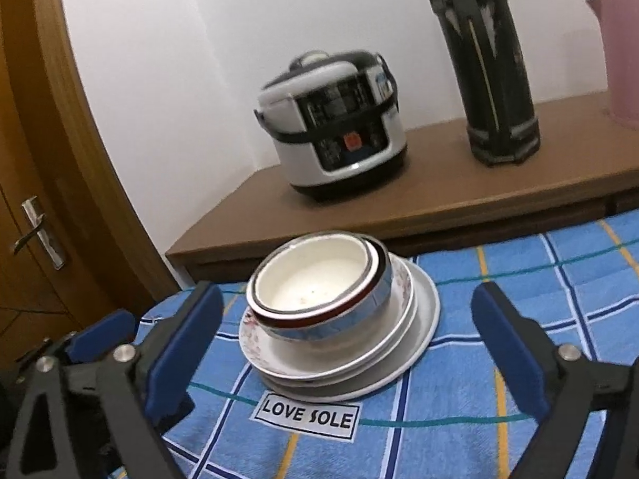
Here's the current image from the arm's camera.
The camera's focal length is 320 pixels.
Question: If a scanner moves across this frame left to right, which of the black flask or the rice cooker gets scanned earlier?
Answer: the rice cooker

Question: Suppose the picture is reflected across a vertical line. Would the black flask then sit to the right or left of the rice cooker?
Answer: left

